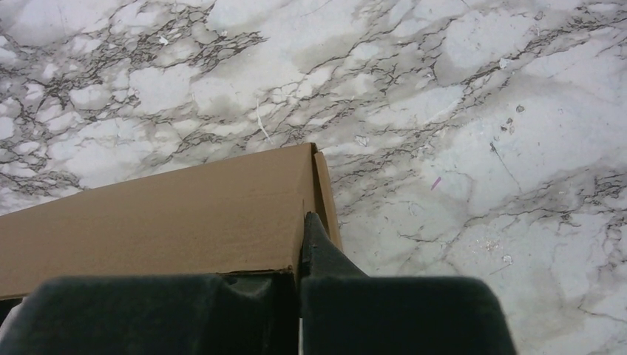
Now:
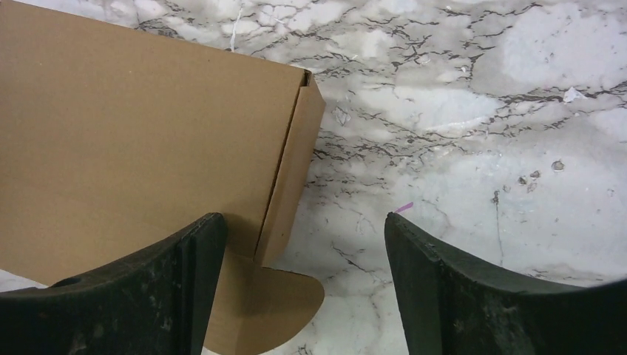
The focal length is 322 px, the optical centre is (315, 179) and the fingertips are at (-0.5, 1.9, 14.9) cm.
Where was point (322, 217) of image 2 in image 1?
[382, 217]
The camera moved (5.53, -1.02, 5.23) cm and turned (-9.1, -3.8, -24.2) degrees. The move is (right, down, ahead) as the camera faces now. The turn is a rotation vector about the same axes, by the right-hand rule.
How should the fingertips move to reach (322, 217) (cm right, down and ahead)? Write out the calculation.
Same point in image 1: (382, 217)
Lens distortion: small
Without the rotation = (382, 217) rotated by (9.1, 3.8, 24.2) degrees = (392, 196)
Parallax in x = 392 - 322 = 70 px
Pixels from centre = 392 - 315 = 77 px
Depth = (focal length · move right - pixels from centre · move ahead) / parallax = (322 · 5.53 - 77 · 5.23) / 70 = (1780.66 - 402.71) / 70 = 1377.95 / 70 = 19.7 cm
Right of the camera = (x - centre x) · depth / focal length = (322 - 315) · 19.7 / 322 = 0.4 cm
Down from the camera = (y - centre y) · depth / focal length = (217 - 179) · 19.7 / 322 = 2.3 cm
From the fingertips = (right, down, depth) - fingertips = (0.4, 2.3, 19.7) - (-0.5, 1.9, 14.9) = (0.9, 0.4, 4.8) cm
If I closed now, would that point be between the fingertips? no
